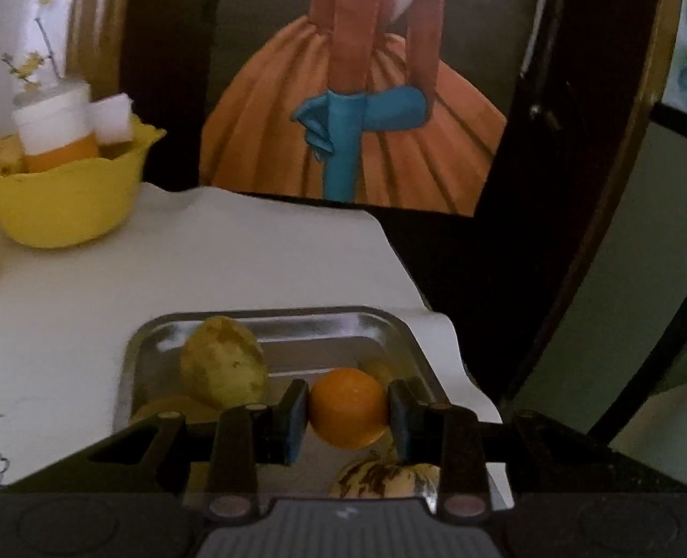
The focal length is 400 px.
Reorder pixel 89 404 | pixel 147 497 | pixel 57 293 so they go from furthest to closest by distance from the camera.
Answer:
pixel 57 293 > pixel 89 404 > pixel 147 497

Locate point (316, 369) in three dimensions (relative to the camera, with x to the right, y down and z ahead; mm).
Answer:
(-19, 62, 269)

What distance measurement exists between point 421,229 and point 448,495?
832 millimetres

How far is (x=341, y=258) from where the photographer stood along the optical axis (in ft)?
1.375

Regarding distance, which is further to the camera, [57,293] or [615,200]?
[615,200]

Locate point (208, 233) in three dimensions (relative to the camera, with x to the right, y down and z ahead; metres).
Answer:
(-0.142, -0.049, 0.406)

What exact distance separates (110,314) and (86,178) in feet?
0.390

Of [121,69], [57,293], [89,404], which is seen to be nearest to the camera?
[89,404]

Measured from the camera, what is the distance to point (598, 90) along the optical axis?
614 millimetres

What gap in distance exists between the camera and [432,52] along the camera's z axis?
0.646 metres

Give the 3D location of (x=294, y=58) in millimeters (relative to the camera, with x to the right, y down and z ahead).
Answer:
(-84, -380, 610)

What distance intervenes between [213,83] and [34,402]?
1.928ft

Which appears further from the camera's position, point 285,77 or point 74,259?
point 285,77

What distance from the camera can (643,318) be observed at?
0.562 metres

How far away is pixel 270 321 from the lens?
0.938ft

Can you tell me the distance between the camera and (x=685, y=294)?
1.548 feet

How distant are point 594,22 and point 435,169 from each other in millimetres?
499

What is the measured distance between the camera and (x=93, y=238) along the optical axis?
0.354 meters

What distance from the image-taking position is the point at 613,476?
0.184ft

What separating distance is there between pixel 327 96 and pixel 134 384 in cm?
60.0

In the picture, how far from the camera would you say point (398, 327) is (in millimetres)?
297

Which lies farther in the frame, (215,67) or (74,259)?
(215,67)

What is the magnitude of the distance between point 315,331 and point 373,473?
0.485 ft
